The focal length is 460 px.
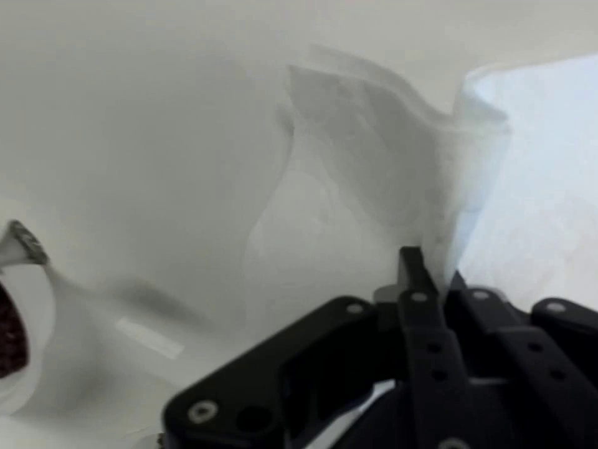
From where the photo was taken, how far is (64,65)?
0.962ft

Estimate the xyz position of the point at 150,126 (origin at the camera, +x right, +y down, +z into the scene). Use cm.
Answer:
(-9.2, -6.1, 29.6)

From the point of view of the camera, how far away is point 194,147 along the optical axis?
0.965ft

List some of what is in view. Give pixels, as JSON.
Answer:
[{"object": "napkin", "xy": [572, 188]}]

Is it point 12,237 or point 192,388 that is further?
point 12,237

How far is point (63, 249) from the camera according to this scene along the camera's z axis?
13.41 inches

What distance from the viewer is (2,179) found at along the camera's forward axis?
33.1cm

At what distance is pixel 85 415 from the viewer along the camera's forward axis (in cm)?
40.0

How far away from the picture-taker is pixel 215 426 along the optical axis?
0.274 feet

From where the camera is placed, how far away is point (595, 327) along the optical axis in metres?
0.106

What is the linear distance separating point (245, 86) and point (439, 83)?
11.2cm

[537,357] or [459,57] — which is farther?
[459,57]

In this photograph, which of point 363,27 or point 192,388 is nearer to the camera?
point 192,388

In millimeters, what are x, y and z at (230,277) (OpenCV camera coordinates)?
(-47, 36, 320)

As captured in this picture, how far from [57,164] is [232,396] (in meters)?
0.281

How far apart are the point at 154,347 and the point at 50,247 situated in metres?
0.102

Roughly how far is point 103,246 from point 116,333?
0.237 feet

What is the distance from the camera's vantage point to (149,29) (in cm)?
27.4
